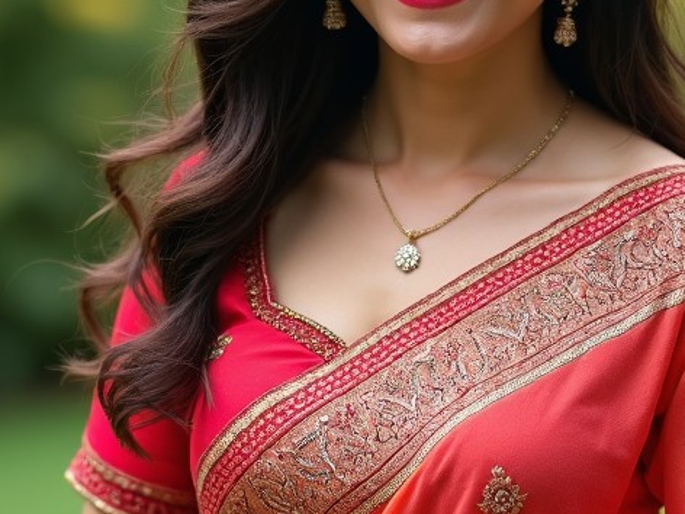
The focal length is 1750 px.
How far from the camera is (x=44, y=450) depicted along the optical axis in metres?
6.84

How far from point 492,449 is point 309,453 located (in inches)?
9.2

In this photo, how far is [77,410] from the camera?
24.9 feet

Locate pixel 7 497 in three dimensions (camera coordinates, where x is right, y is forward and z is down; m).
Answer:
(-1.16, 6.20, 0.83)

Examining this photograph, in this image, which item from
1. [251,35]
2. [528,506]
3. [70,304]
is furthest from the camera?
[70,304]

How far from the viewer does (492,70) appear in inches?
85.0

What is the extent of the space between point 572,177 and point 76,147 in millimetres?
5599

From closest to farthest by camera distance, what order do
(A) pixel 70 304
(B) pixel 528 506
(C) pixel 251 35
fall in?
(B) pixel 528 506 < (C) pixel 251 35 < (A) pixel 70 304

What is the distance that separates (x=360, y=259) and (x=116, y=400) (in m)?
0.34

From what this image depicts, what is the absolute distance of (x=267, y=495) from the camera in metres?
2.02

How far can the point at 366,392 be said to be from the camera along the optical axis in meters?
2.00

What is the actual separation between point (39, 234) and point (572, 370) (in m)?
5.93

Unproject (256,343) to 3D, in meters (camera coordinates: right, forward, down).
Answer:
(-0.10, 2.11, 0.10)

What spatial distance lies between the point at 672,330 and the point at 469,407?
24cm

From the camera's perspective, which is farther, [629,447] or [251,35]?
[251,35]

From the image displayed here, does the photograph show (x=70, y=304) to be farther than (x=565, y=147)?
Yes

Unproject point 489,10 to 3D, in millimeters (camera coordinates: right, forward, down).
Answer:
(167, 1976, -279)

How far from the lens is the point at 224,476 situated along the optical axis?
206 cm

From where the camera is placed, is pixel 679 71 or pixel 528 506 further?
pixel 679 71

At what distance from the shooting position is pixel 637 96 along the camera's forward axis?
7.09ft

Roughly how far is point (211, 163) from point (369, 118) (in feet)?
0.73

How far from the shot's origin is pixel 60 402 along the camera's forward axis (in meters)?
7.66

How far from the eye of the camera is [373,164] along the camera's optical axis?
7.41 ft
